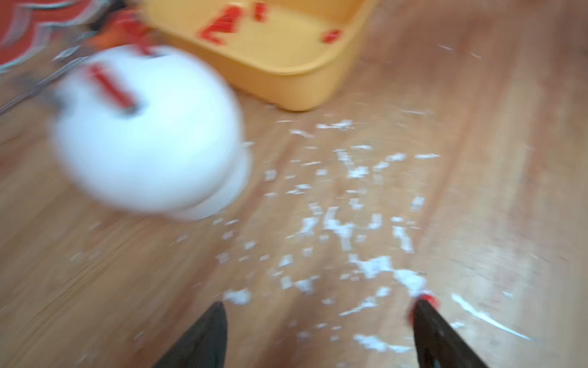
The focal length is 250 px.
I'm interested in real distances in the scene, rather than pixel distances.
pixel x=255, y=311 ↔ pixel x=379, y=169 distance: 155 millimetres
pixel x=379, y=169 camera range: 227 millimetres
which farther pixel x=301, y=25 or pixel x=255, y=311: pixel x=301, y=25
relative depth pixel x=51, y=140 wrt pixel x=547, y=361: 170 millimetres
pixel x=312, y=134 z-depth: 257 millimetres
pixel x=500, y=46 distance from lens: 263 millimetres
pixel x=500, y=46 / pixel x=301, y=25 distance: 249 millimetres
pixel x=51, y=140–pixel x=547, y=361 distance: 505 millimetres
